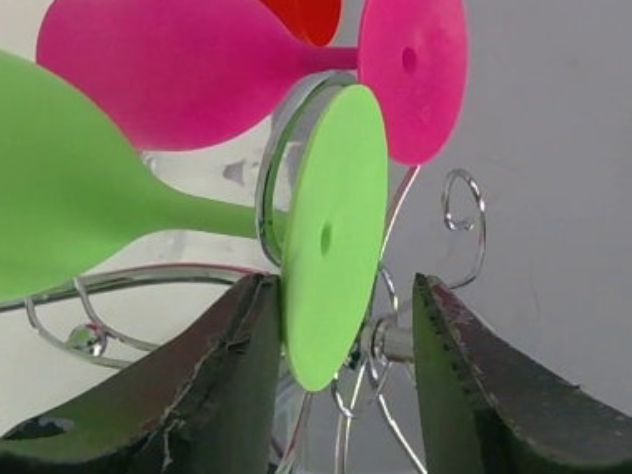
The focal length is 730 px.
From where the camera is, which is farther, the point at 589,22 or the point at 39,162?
the point at 589,22

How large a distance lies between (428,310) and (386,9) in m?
0.146

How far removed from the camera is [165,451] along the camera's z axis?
6.5 centimetres

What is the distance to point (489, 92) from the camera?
789 millimetres

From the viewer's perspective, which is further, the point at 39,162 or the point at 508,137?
the point at 508,137

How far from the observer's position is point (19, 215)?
0.151m

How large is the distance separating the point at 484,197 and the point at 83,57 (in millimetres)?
596

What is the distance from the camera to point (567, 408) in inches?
3.08

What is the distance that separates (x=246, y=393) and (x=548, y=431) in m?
0.042

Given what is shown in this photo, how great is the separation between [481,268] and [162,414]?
0.804 m

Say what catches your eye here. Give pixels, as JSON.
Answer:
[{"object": "pink glass", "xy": [172, 60]}]

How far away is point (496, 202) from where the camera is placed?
2.693 feet

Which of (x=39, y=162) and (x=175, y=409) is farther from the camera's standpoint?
(x=39, y=162)

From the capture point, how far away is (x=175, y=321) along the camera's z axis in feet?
2.356

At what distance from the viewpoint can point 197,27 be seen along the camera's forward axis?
287 mm

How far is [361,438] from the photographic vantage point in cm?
98.2

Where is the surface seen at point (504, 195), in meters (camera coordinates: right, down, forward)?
(0.217, -0.048, 0.814)

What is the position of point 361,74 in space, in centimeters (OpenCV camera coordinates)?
(1.5, -5.2, 22.6)
